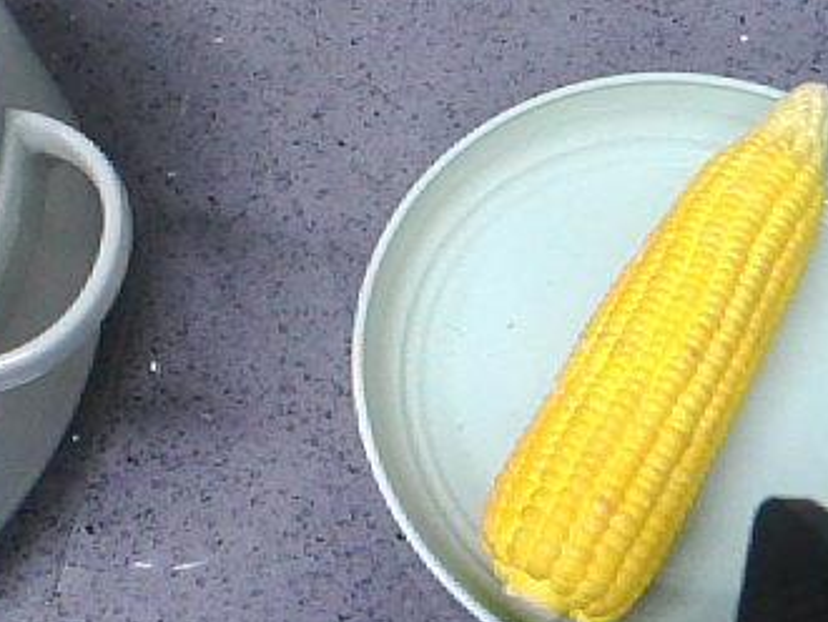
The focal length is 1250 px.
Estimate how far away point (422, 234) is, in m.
0.41
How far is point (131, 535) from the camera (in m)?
0.39
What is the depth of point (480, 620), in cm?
34.9
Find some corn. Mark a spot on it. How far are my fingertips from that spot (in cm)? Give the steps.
Where the fingertips would meet: pixel (368, 586), depth ~ 12.0 cm
Corn: pixel (598, 487), depth ~ 33.8 cm
Forward = object depth - fingertip depth = 33.8 - 12.0 = 21.8 cm
Right of the fingertips ~ 6.2 cm
Down from the fingertips ~ 2.7 cm
Distance = sqrt(forward**2 + right**2 + down**2) = sqrt(21.8**2 + 6.2**2 + 2.7**2) = 22.8 cm
